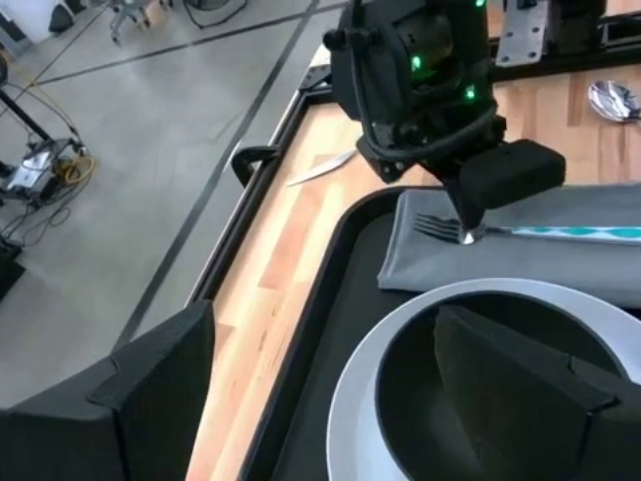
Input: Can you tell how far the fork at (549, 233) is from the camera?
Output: Estimated at 41.2 centimeters.
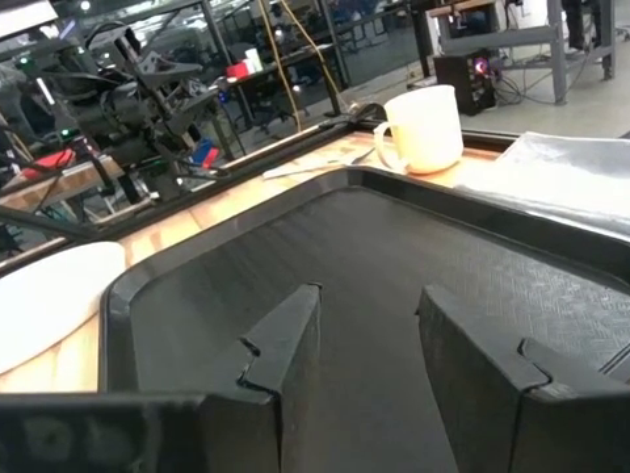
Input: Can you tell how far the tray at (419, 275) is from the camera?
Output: Estimated at 35.1 centimeters.
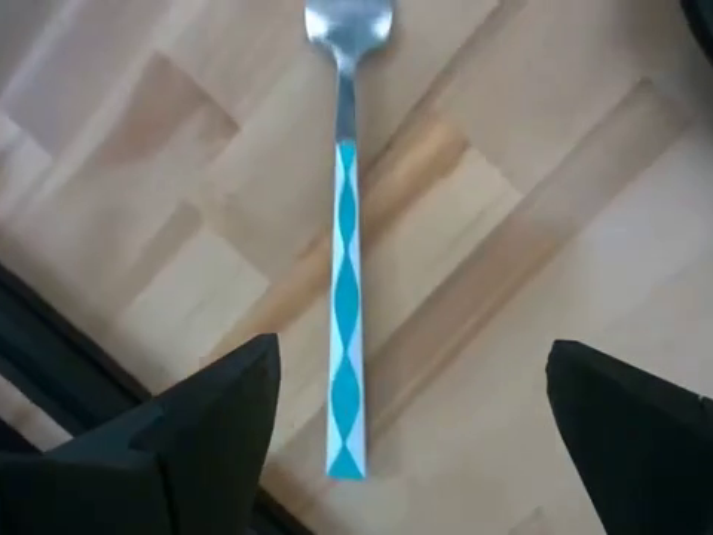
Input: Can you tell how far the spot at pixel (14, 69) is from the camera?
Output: Estimated at 17.4 centimeters.
